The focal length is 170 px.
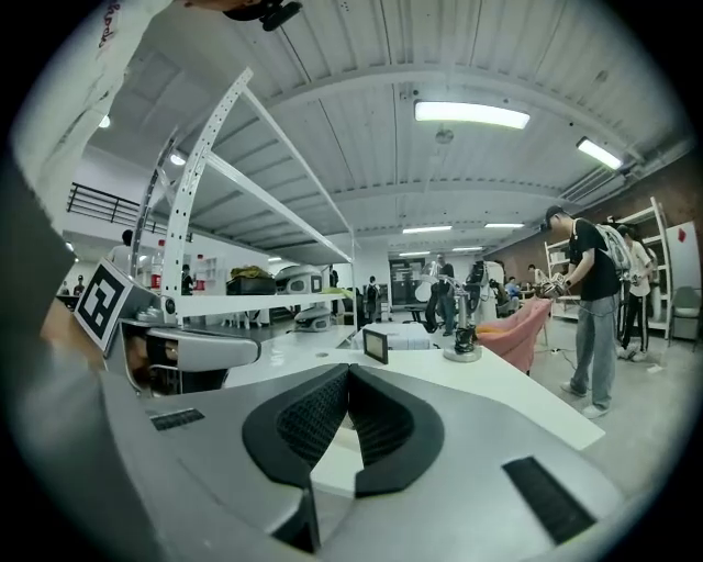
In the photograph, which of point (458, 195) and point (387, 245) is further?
point (387, 245)

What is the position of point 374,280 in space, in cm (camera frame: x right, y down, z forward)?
(59.1, 1.1, 468.2)

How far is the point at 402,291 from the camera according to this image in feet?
16.141

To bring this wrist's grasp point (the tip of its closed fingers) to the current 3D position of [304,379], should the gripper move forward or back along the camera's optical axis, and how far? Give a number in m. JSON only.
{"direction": "back", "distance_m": 0.024}

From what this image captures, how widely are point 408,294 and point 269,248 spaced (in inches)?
171.28

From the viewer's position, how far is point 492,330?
4.279 ft

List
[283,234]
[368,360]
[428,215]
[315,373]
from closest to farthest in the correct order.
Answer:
[315,373], [368,360], [283,234], [428,215]

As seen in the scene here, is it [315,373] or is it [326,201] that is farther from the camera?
[326,201]

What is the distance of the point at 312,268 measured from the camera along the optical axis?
4.285 feet

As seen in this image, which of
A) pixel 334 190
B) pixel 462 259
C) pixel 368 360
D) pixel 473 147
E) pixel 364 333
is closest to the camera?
pixel 368 360

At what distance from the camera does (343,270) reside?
4.767 m

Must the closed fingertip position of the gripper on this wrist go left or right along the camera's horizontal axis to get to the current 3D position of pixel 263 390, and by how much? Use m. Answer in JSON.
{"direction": "left", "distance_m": 0.035}

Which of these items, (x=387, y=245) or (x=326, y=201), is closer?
(x=326, y=201)

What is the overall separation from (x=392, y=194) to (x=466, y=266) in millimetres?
3648

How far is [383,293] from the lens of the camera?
4666 millimetres

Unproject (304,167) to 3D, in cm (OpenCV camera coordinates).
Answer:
(-31.2, -72.7, 92.5)

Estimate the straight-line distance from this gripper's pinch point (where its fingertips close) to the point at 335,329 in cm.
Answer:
180.0

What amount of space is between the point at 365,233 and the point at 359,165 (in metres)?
2.556

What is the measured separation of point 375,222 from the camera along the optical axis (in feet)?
13.937

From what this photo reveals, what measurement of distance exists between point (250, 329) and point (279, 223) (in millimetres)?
3288

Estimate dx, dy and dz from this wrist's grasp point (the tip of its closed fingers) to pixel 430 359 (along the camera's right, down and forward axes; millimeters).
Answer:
(295, 246, 448)

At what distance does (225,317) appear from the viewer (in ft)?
11.144

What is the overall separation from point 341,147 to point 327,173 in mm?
571

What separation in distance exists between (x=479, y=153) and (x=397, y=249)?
10.888 feet

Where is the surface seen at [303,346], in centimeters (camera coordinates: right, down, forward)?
(-37.0, 49.6, 116.2)

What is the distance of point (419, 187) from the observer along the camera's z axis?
254.6 cm

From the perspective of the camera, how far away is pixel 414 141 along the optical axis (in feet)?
5.500
